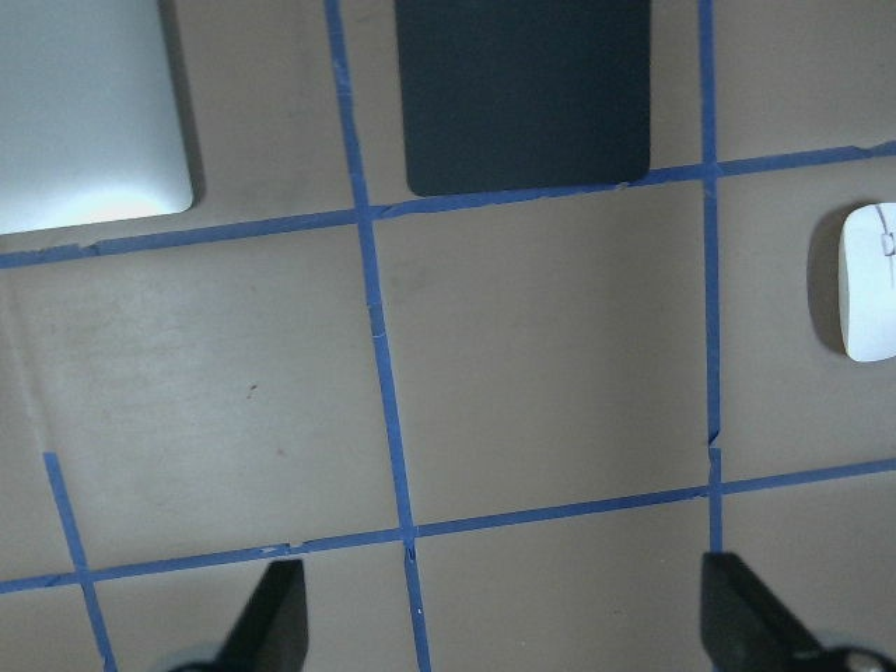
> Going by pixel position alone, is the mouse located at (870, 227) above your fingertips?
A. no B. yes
B. yes
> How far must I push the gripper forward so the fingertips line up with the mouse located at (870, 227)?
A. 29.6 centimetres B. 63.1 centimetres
A. 29.6 centimetres
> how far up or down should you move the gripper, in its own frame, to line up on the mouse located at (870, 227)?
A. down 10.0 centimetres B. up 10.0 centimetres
B. up 10.0 centimetres
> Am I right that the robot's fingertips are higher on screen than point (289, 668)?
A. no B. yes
B. yes
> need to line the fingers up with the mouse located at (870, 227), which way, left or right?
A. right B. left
A. right
